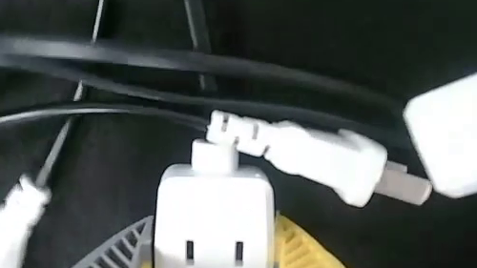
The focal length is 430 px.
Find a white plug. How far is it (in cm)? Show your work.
Position in the image: (214, 240)
Opposite edges: (153, 249), (272, 252)
Size in pixels = √((272 - 153)² + (252 - 249)²) = 119 px
True size ≈ 2.9 cm
Distance from the camera = focal length · true size / size in pixels = 430 · 2.9 / 119 = 10.5 cm
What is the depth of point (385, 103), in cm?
11.6
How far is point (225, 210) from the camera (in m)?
0.103
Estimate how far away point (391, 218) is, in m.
0.123
